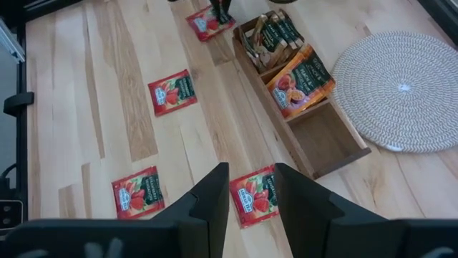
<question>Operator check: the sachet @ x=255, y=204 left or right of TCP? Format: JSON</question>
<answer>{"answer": "right"}</answer>
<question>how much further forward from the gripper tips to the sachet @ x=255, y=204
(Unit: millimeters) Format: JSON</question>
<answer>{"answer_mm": 167}</answer>
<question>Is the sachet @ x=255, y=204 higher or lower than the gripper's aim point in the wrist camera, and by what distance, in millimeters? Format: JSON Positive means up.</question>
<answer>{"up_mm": -151}</answer>
